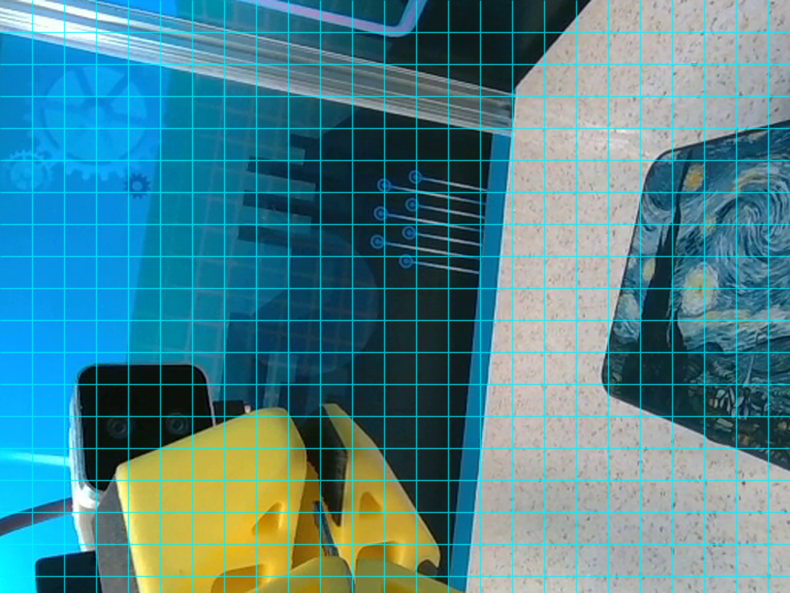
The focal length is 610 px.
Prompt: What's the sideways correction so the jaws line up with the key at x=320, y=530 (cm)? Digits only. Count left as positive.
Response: 0.6

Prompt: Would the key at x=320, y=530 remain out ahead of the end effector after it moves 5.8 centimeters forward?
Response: No

